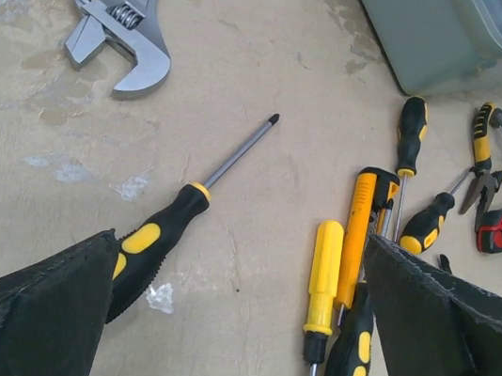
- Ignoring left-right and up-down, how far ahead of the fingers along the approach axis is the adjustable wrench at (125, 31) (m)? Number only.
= 0.168
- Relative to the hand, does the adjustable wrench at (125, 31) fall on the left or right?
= left
